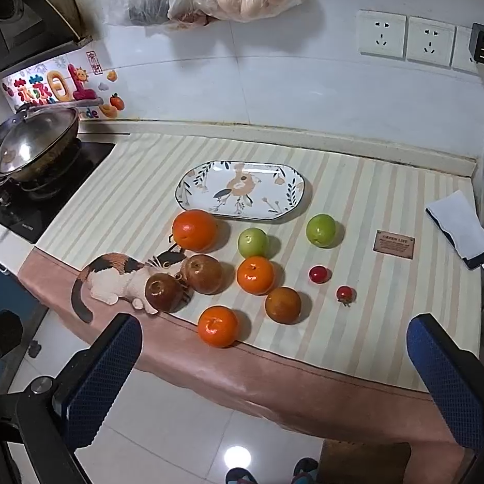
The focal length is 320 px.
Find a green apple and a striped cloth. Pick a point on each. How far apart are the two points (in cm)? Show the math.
Green apple: at (320, 229), depth ≈ 54.0 cm
Striped cloth: at (125, 208), depth ≈ 69.9 cm
Difference across the image ≈ 43.4 cm
Depth difference = 69.9 − 54.0 = 15.9 cm
Total distance = √(difference across the image² + depth difference²) = √(43.4² + 15.9²) = 46.2 cm
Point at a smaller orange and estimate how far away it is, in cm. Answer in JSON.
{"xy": [217, 322], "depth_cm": 44.9}
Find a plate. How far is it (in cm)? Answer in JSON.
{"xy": [263, 192], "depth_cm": 66.4}
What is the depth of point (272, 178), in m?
0.685
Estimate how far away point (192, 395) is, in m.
1.109
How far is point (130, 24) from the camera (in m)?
0.486
